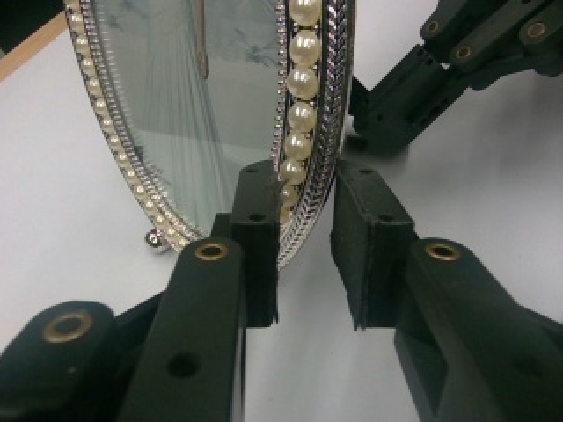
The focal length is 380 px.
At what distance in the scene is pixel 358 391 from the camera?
131 millimetres

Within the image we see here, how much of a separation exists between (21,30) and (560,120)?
187.0cm

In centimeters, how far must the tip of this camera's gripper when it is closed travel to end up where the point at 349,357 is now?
6.8

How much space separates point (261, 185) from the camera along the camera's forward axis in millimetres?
99

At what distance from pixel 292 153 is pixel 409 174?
3.96 inches

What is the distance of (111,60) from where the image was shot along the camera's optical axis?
15.8 centimetres

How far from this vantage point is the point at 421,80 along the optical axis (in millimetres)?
147

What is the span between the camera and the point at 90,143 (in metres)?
0.26

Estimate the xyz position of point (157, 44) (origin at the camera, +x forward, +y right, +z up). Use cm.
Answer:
(14.4, -4.7, 6.3)

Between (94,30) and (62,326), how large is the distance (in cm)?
13.3

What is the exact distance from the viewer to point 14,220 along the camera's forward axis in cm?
22.2

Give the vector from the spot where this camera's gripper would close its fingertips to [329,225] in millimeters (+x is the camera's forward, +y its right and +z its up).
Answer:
(68, 17, -11)

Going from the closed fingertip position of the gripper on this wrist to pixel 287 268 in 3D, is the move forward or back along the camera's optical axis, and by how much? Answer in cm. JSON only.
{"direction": "forward", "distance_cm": 5.8}

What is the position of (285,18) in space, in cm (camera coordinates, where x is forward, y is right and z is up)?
(9.0, 0.1, 4.6)

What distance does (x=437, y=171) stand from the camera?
0.592ft

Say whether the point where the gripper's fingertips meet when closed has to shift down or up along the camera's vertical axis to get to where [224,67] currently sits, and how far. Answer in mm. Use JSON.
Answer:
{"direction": "up", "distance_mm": 44}

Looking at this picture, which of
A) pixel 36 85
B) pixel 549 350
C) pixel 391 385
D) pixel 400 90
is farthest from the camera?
pixel 36 85

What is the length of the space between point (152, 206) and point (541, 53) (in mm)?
158

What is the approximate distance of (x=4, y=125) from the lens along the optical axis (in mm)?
294

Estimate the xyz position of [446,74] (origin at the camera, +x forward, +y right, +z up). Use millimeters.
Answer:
(145, 63, 52)

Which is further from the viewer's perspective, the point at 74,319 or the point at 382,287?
the point at 382,287

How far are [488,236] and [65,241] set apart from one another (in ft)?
0.68

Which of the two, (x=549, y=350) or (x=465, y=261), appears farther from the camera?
(x=465, y=261)

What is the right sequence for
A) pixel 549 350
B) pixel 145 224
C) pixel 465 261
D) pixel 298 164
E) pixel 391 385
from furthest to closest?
pixel 145 224, pixel 391 385, pixel 298 164, pixel 465 261, pixel 549 350

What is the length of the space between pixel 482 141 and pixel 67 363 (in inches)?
7.58

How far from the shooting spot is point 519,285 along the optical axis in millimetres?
140

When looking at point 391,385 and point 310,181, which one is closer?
point 310,181
